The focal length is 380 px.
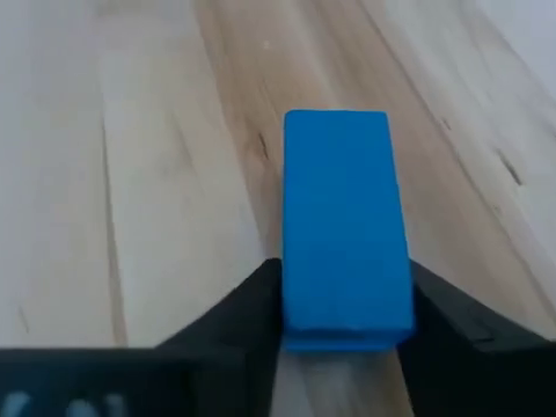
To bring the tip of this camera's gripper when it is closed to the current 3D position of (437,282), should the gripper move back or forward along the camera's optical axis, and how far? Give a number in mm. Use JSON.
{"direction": "back", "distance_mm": 23}

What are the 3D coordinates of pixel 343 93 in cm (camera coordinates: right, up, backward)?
(2.6, 4.5, -14.7)

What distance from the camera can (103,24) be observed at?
0.542 ft

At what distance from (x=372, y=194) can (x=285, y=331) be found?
0.039 meters

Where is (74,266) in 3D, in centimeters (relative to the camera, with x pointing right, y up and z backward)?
(-6.0, -1.7, -11.4)

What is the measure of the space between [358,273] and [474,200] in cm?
6.5

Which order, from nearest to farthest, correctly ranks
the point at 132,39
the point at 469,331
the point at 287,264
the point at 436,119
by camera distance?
the point at 469,331, the point at 287,264, the point at 436,119, the point at 132,39

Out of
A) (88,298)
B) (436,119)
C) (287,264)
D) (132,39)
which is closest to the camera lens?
(287,264)

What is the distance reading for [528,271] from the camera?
0.367ft

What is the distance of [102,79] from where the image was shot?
15.0 centimetres

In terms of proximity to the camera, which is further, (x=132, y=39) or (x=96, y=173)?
(x=132, y=39)

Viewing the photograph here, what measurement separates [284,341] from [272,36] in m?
0.129

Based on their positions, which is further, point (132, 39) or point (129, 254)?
point (132, 39)

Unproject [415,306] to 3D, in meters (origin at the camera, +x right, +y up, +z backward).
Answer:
(0.029, -0.021, -0.079)

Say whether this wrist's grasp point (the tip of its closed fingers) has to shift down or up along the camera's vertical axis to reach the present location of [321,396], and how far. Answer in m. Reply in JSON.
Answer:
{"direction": "down", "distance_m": 0.030}

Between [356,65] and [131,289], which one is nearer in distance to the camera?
[131,289]

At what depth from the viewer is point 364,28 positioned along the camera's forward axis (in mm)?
165

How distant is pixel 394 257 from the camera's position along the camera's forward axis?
0.278ft

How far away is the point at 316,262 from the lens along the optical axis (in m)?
0.085

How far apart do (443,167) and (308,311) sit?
81mm

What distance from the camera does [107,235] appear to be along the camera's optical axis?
0.391 ft

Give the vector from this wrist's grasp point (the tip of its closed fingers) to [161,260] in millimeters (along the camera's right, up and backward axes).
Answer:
(-51, 4, -7)

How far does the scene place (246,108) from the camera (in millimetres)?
143

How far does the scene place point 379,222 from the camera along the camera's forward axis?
0.292 feet

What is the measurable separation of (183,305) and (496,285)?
0.305 feet

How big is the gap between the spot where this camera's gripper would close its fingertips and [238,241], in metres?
0.031
